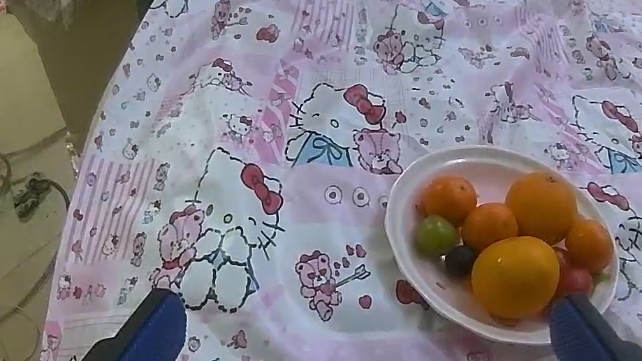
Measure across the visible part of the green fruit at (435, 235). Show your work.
True size ≈ 3.2 cm
Opposite edges: (417, 249), (451, 224)
Size in pixels = √((451 − 417)² + (249 − 224)²) = 42 px
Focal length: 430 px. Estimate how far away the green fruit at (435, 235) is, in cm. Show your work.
Depth = focal length × true size ÷ size in pixels = 430 × 3.2 ÷ 42 = 32.8 cm
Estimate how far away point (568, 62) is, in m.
0.550
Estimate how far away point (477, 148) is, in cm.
38.9
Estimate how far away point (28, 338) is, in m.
0.641
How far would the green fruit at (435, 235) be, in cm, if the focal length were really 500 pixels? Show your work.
Depth = focal length × true size ÷ size in pixels = 500 × 3.2 ÷ 42 = 38.1 cm
